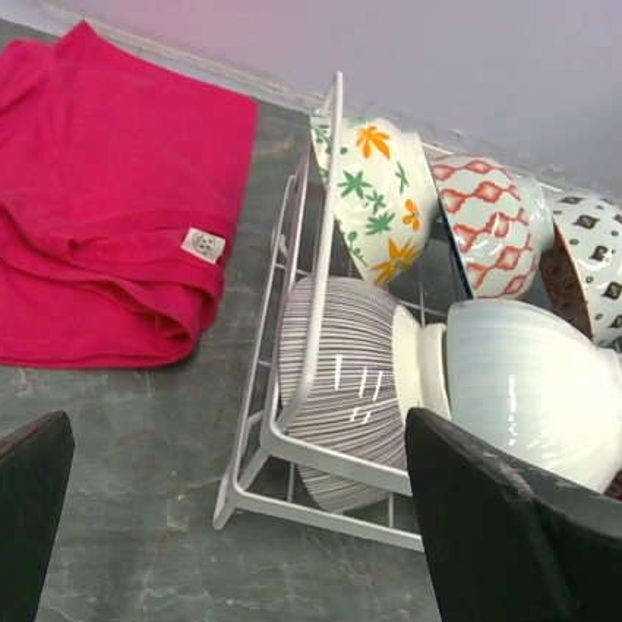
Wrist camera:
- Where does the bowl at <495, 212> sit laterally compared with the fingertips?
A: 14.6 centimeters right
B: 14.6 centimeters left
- A
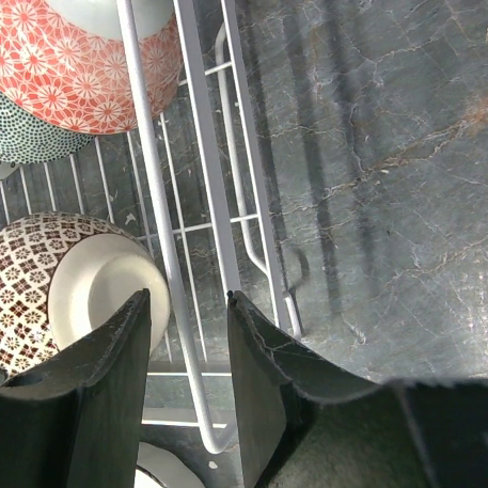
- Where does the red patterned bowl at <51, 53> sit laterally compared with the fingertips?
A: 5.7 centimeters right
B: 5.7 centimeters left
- B
